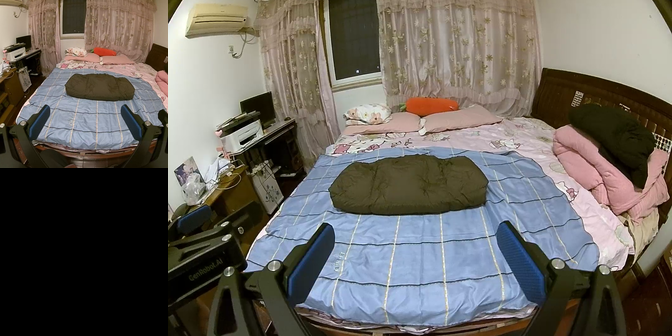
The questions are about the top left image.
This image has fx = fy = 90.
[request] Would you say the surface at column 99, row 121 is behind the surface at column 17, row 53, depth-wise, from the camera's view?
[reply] no
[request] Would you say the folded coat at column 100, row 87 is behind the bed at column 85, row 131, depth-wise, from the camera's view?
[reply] yes
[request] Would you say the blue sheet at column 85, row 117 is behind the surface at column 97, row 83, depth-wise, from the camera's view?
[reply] no
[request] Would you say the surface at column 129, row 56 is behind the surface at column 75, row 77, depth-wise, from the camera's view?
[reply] yes
